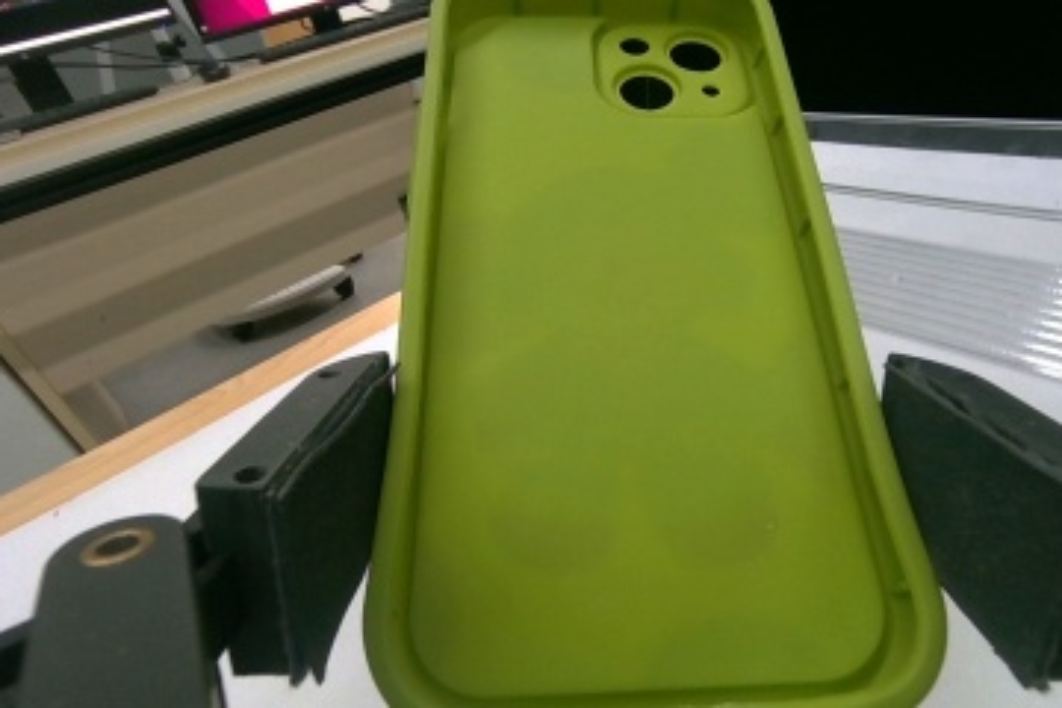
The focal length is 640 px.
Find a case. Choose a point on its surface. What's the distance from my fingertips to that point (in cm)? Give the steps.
Where the fingertips would meet: at (625, 390), depth ≈ 11.2 cm
Case: at (650, 367), depth ≈ 9.9 cm
Forward = object depth - fingertip depth = 9.9 - 11.2 = -1.3 cm
Right of the fingertips ≈ 0.3 cm
Down from the fingertips ≈ -0.4 cm
Distance = √(forward² + right² + down²) = √((-1.3)² + 0.3² + (-0.4)²) = 1.4 cm
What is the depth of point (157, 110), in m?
1.139
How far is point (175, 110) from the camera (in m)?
1.147
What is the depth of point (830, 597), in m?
0.084
